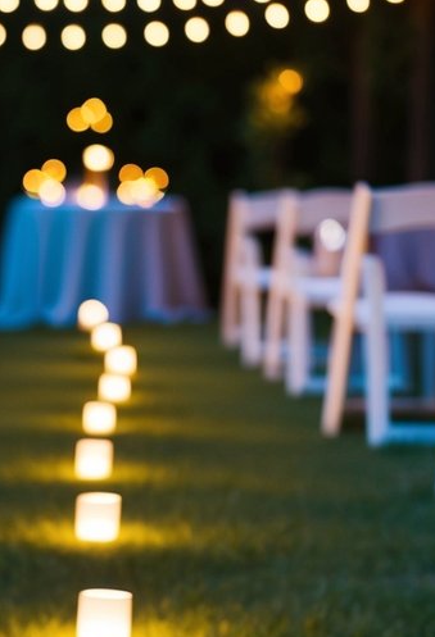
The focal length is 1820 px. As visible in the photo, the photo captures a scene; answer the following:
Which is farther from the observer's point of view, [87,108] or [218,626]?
[87,108]

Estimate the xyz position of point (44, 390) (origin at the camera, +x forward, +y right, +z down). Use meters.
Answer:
(7.22, -0.69, 0.28)

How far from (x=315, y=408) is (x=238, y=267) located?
8.86 feet

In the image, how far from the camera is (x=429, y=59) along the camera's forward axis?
10828 mm

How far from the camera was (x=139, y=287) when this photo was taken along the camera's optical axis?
1132 centimetres

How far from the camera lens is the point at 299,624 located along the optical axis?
2.89m

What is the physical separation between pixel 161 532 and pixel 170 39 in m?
9.29

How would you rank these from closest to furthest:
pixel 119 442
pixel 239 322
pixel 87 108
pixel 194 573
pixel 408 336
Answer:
pixel 194 573 → pixel 119 442 → pixel 408 336 → pixel 239 322 → pixel 87 108

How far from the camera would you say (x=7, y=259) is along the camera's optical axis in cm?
1138

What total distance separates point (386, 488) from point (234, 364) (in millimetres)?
3903

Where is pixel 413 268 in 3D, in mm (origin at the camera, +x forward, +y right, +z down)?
(6809, 721, -181)

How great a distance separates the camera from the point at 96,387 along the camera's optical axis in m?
7.44

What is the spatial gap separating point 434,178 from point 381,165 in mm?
2147

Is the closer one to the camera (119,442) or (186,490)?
(186,490)

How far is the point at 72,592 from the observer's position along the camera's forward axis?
3185 millimetres

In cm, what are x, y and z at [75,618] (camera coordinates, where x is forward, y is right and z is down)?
(296, -23, 49)

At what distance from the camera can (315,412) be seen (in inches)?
255

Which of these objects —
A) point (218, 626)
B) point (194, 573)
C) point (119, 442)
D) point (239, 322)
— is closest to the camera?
point (218, 626)

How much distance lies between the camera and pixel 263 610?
3.02 metres

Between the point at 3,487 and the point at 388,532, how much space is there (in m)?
1.09

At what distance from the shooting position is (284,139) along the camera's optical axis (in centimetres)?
1259

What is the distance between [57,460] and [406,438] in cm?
114

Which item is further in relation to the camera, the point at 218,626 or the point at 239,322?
the point at 239,322
